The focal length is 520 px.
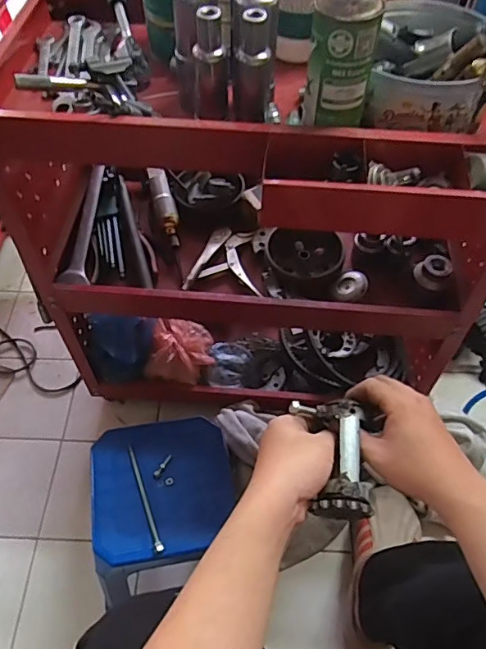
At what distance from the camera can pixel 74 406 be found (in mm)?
1142

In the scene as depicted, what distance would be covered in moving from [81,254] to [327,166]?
0.50 meters

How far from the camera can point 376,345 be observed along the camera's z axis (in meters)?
1.14

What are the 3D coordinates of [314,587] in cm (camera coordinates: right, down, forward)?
(12.9, 47.9, 93.8)

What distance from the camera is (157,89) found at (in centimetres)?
71.0

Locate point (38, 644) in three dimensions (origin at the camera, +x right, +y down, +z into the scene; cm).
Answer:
(-35.9, 56.0, 89.0)

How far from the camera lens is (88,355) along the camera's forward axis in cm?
103.8

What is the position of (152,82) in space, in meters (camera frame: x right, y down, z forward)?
(-0.124, -0.328, 0.714)

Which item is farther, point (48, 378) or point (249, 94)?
point (48, 378)

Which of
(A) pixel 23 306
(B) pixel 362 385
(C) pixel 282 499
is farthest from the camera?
(A) pixel 23 306

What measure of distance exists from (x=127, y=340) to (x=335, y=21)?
2.237ft

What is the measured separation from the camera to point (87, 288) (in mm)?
825

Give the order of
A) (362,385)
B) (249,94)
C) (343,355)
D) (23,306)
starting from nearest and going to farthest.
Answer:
1. (362,385)
2. (249,94)
3. (343,355)
4. (23,306)

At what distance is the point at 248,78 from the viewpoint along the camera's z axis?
0.57 m

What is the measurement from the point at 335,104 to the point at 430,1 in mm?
256

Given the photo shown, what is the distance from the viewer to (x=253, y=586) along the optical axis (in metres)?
0.39

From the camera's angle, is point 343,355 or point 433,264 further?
point 343,355

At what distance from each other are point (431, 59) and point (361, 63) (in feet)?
0.56

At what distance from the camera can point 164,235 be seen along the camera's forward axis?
0.94 meters

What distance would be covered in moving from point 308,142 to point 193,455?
503mm

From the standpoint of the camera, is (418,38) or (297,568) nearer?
(418,38)

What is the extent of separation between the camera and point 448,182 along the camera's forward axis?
0.53 metres

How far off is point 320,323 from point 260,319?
0.459ft
